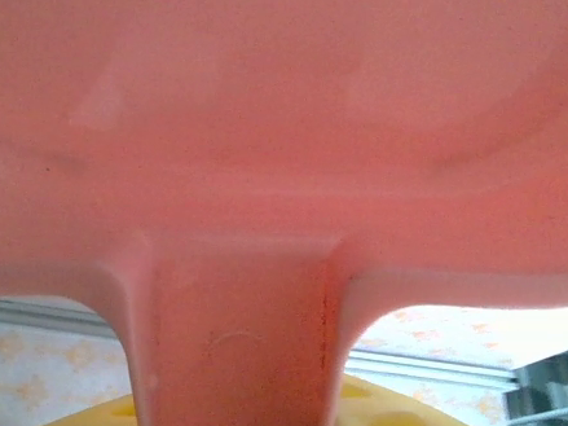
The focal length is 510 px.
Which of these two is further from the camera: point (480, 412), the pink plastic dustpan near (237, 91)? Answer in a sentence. Out of point (480, 412) and the pink plastic dustpan near (237, 91), the one further from the camera is point (480, 412).
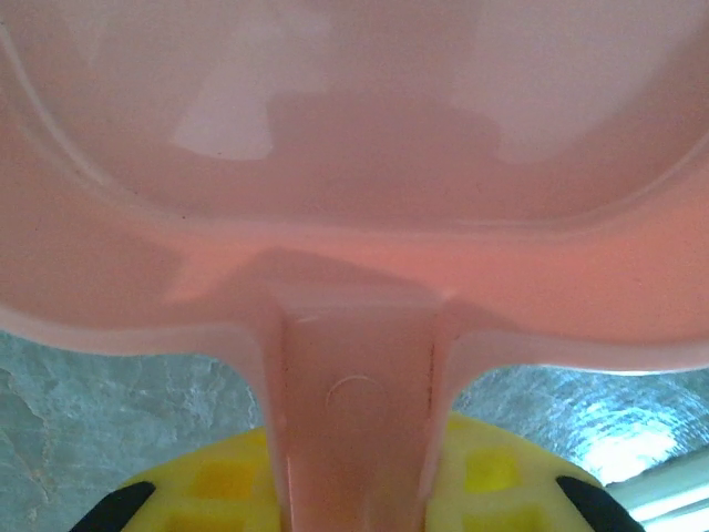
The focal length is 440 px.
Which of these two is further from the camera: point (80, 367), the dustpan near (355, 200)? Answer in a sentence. Out of point (80, 367) and the dustpan near (355, 200), the one further from the camera is point (80, 367).
